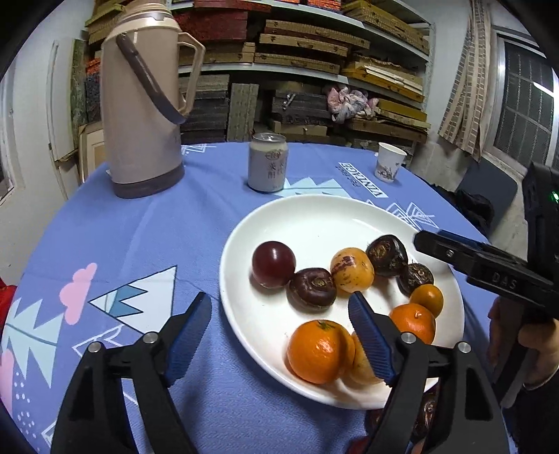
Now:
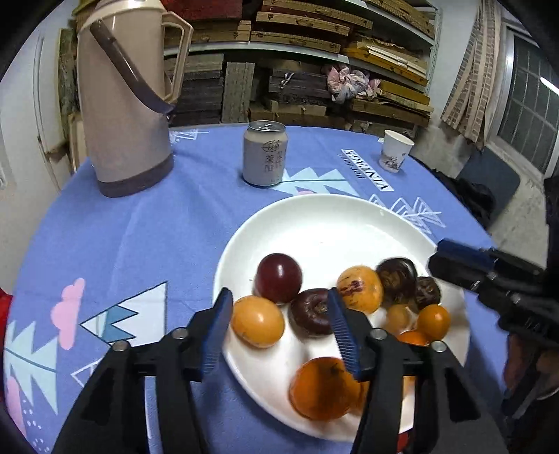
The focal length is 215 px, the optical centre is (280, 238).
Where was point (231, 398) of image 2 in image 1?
[230, 368]
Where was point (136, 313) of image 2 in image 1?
[145, 291]
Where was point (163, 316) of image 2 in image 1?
[171, 294]
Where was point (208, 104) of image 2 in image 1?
[214, 123]
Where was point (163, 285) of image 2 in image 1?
[173, 268]
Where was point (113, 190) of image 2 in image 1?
[127, 191]
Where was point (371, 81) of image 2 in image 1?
[370, 100]
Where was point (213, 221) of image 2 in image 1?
[220, 219]
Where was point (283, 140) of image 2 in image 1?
[284, 149]
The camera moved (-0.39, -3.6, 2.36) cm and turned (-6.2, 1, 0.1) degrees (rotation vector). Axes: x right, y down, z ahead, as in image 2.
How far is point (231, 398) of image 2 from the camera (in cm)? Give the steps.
Match in image 1: (230, 368)
Lens distortion: too large to triangulate
Depth ≈ 12.6 cm
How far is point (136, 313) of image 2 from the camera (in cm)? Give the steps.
Match in image 1: (145, 291)
Lens distortion: too large to triangulate
Depth ≈ 15.9 cm
